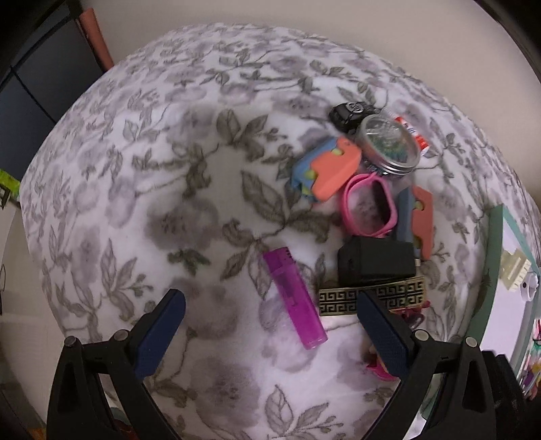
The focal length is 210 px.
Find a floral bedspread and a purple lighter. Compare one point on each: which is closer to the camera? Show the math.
Floral bedspread: at (189, 190), depth ~ 18.1 cm
Purple lighter: at (294, 298), depth ~ 14.3 cm
Comparison: 14.3 < 18.1
Closer to the camera: purple lighter
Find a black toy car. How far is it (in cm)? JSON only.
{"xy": [352, 113], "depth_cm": 17.7}
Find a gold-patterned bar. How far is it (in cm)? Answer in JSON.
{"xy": [391, 295], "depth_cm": 12.0}
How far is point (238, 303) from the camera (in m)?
0.153
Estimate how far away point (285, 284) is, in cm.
14.6
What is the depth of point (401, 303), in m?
0.115
